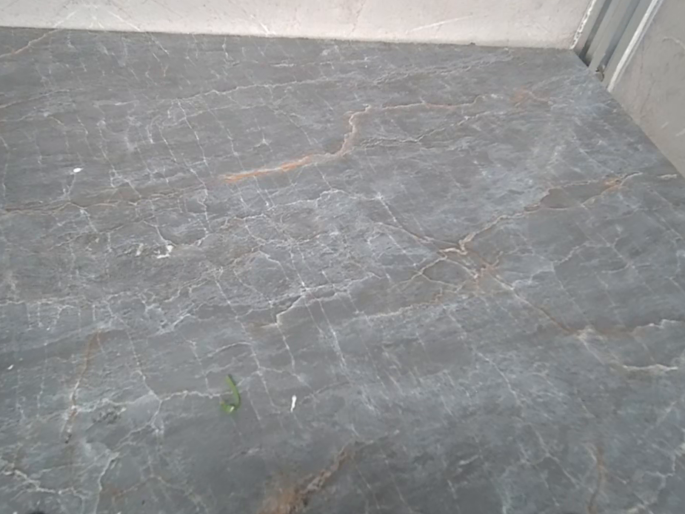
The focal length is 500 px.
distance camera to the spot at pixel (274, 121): 32 cm.
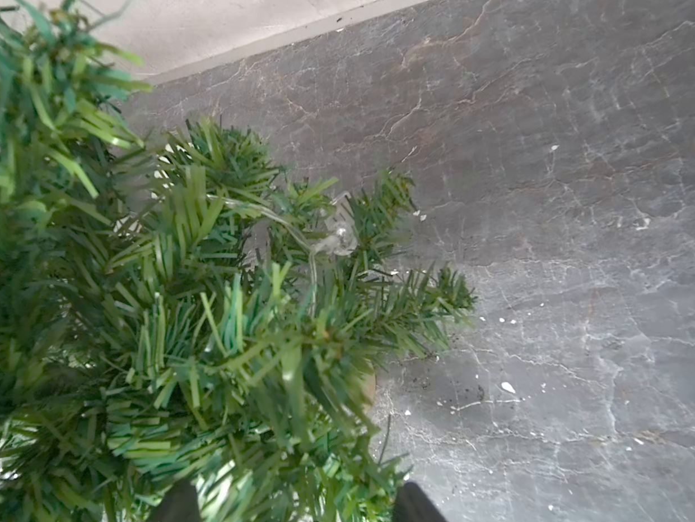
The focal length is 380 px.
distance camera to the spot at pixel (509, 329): 30 cm.
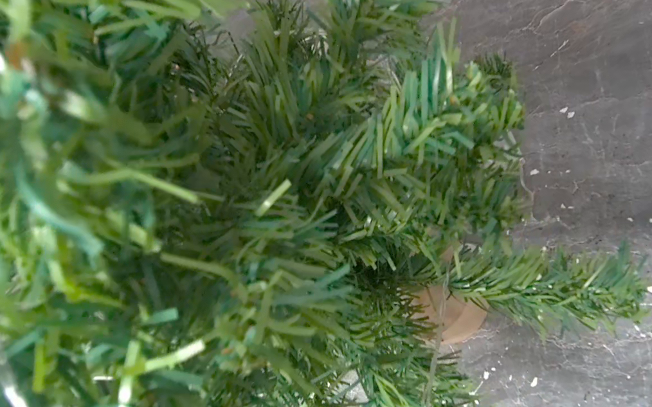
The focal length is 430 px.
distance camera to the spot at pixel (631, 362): 26 cm.
